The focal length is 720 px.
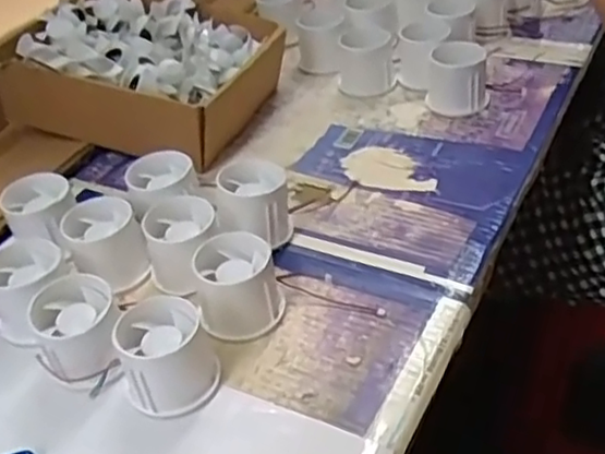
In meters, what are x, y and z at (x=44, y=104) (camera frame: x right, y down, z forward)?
(-0.228, -0.108, 0.648)

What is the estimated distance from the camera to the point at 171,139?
63.6 centimetres

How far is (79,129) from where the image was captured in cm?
65.8

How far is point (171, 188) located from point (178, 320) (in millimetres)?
130

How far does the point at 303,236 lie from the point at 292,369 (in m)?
0.127

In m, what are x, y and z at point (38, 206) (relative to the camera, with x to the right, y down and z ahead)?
(-0.204, -0.016, 0.567)

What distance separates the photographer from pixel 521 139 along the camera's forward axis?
62.5 centimetres

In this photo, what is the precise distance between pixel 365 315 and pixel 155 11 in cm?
42.2

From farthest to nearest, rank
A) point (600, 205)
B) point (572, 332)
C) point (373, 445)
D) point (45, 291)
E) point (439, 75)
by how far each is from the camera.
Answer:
point (572, 332), point (600, 205), point (439, 75), point (45, 291), point (373, 445)

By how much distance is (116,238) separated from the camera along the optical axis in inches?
20.20

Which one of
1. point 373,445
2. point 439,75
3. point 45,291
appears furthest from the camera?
point 439,75

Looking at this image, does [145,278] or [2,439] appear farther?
[145,278]

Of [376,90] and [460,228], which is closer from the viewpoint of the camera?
[460,228]

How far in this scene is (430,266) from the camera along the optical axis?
51.5 cm

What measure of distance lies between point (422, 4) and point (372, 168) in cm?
23.9

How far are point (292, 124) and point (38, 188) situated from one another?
0.242m

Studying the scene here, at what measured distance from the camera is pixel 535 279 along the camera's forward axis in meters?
0.819

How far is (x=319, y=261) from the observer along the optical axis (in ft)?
1.738

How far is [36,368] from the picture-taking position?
47.3 cm

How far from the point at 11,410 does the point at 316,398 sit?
0.189 m

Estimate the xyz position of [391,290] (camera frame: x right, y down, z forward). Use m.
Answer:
(0.062, 0.044, 0.500)

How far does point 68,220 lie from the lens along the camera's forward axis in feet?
1.734

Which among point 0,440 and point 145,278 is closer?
point 0,440
